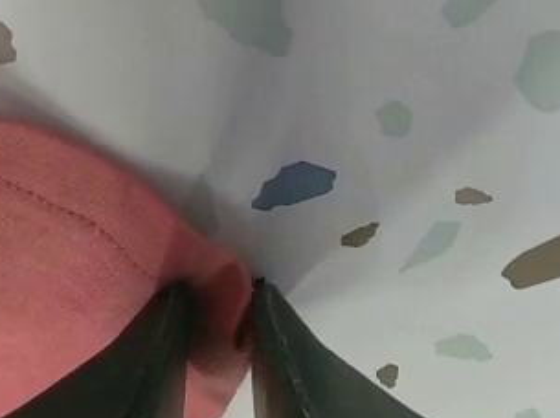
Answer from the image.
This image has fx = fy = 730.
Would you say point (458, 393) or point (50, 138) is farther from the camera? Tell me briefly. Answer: Looks like point (458, 393).
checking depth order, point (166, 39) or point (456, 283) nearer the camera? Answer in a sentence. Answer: Point (166, 39) is nearer.
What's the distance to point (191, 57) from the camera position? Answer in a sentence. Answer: It's 4.5 in away.
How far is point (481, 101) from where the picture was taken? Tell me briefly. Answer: Somewhere near 4.8 in.
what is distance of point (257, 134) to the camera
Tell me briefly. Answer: 4.9 in or so.
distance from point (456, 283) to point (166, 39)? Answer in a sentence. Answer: My estimate is 3.1 in.
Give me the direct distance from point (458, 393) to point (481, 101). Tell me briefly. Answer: Somewhere around 3.2 in.
